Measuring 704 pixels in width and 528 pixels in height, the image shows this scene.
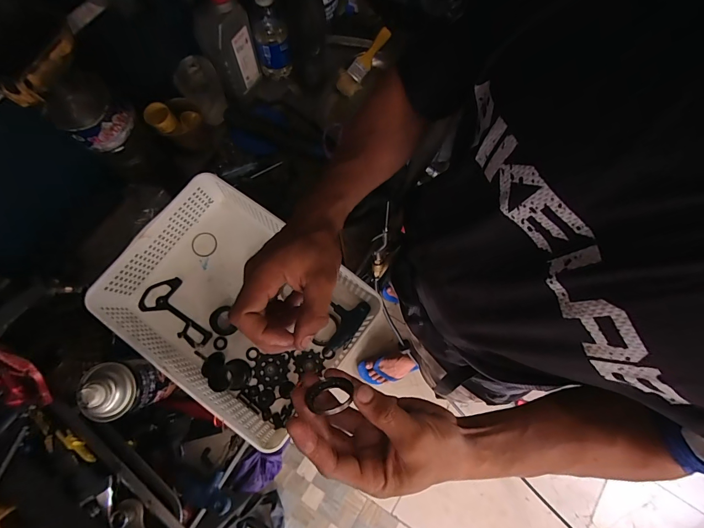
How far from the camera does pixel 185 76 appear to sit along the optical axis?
586 millimetres

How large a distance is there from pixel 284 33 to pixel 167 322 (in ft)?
1.84

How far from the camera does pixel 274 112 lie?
2.140 feet

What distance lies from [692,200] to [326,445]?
0.28m

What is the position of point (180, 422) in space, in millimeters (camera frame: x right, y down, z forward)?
(-252, 233, 508)

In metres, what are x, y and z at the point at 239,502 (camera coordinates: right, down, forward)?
(-0.369, 0.781, 1.133)

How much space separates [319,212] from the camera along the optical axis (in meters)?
0.33

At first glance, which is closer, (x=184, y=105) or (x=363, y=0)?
(x=184, y=105)

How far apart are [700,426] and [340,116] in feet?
2.11

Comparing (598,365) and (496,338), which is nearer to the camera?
(598,365)

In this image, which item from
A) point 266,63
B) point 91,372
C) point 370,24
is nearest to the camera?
point 91,372

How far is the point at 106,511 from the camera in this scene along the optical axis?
0.40m

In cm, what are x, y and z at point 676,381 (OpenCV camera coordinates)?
(19.5, 7.1, 20.8)

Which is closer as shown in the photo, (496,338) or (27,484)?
(496,338)

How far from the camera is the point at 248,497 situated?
45.28 inches

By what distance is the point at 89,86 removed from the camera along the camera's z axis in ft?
1.31

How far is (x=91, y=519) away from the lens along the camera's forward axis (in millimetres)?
395

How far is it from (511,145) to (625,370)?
170 millimetres

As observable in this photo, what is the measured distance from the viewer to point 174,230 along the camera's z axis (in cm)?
52.5

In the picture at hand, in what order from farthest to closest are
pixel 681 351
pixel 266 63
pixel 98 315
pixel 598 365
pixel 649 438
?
pixel 266 63 > pixel 98 315 > pixel 649 438 > pixel 598 365 > pixel 681 351

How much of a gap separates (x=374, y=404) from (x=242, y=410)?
288 millimetres

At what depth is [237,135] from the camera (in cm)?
60.6

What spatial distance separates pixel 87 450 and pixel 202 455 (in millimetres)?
143
